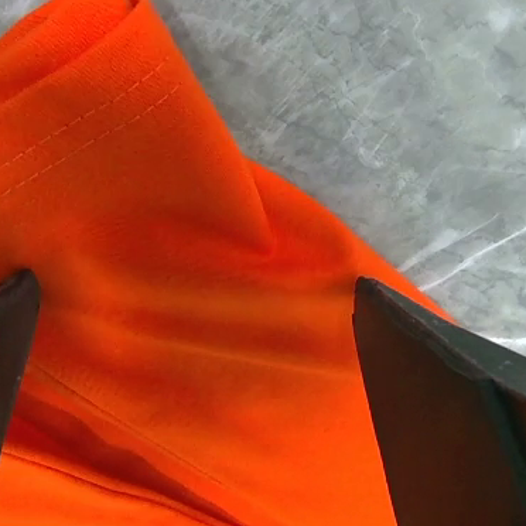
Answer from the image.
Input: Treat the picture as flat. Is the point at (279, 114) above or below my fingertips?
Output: above
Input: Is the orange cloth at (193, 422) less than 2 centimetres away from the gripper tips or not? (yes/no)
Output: no
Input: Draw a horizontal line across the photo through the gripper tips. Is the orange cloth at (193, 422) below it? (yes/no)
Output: yes
